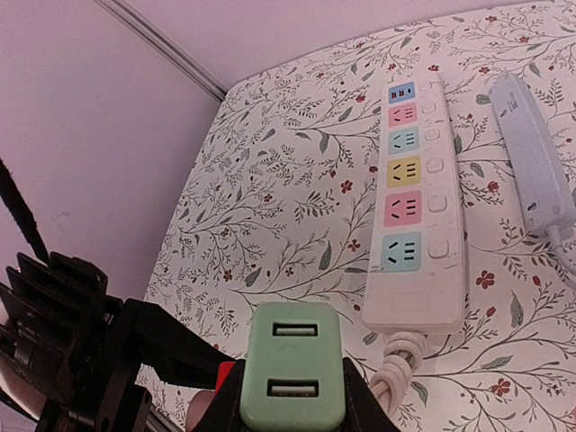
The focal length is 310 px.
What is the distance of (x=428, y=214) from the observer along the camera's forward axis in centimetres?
23.7

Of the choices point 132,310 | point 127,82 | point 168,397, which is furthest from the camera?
point 127,82

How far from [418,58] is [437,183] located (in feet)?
0.828

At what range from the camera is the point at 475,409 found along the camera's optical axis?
0.185 metres

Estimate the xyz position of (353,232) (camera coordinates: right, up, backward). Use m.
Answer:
(0.071, -0.020, -0.338)

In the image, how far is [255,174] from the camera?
1.623 feet

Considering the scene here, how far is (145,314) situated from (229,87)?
28.39 inches

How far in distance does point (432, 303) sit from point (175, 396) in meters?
0.392

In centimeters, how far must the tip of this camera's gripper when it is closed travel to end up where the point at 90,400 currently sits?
8.9

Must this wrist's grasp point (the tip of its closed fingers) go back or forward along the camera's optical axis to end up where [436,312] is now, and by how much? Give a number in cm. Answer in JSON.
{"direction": "forward", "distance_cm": 10.0}

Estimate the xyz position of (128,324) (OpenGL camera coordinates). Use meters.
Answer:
(-0.079, -0.054, -0.130)

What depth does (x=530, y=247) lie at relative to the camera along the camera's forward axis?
0.700 ft

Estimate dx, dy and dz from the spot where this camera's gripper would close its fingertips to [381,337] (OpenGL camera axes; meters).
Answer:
(0.086, -0.064, -0.174)

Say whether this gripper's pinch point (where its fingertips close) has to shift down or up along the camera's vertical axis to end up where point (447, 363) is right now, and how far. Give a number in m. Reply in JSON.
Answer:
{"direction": "down", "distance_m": 0.075}

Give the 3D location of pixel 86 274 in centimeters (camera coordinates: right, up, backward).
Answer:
(-5.1, -1.5, -6.4)

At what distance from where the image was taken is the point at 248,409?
0.063 meters

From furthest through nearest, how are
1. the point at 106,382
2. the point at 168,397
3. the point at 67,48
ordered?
the point at 67,48 > the point at 168,397 > the point at 106,382

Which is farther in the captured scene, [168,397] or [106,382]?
[168,397]

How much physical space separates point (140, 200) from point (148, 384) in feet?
1.214

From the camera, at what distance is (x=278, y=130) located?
0.510 metres

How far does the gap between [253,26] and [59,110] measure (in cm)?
42.1

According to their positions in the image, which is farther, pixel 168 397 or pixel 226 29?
pixel 226 29

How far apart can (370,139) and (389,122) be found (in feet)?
0.197

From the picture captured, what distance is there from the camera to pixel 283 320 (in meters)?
0.085

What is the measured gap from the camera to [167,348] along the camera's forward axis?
13.2 centimetres

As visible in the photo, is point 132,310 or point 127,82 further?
point 127,82

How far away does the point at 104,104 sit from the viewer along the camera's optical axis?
0.530 m
